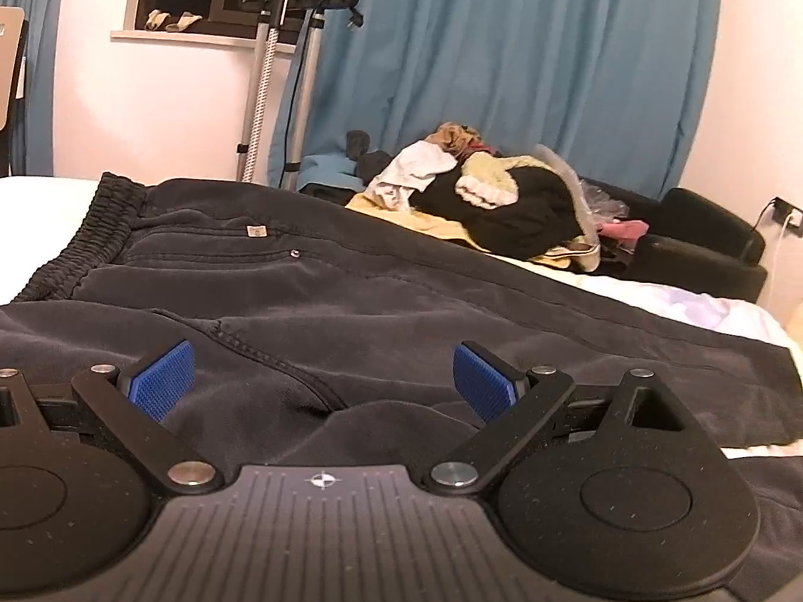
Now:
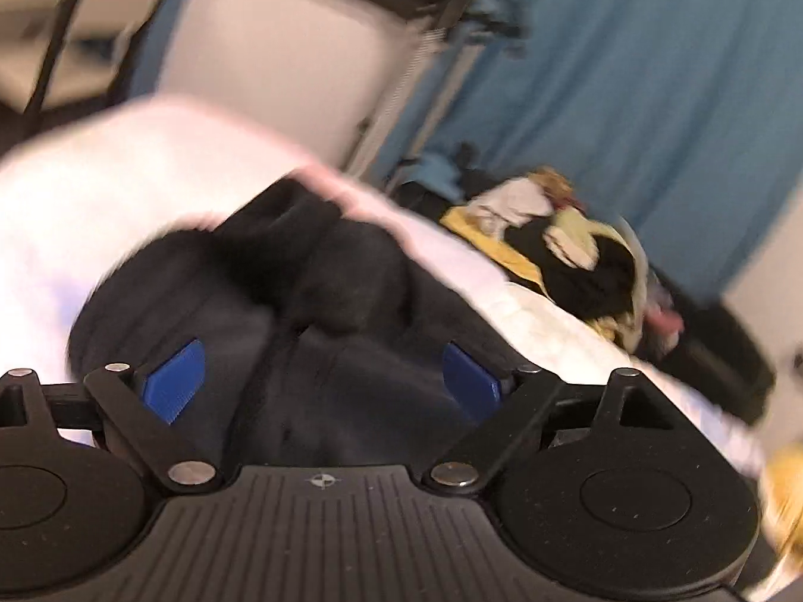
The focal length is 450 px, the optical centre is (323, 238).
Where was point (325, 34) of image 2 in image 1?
[188, 74]
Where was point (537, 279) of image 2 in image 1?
[461, 234]
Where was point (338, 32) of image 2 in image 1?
[198, 68]
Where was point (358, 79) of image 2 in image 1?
[232, 106]
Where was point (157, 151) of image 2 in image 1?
out of view
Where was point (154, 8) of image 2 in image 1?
[13, 103]
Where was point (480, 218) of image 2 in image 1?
[382, 195]
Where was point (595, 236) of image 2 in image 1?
[509, 170]
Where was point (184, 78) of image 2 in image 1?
[69, 159]
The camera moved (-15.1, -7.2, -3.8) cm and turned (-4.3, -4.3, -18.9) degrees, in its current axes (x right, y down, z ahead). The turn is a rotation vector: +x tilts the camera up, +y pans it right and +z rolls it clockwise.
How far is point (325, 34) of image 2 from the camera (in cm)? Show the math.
Same point in image 1: (188, 74)
Lens distortion: too large to triangulate
Depth by eye ≈ 149.9 cm
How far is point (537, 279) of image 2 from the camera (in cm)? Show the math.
Same point in image 1: (461, 234)
Lens distortion: too large to triangulate
Depth by eye ≈ 111.3 cm
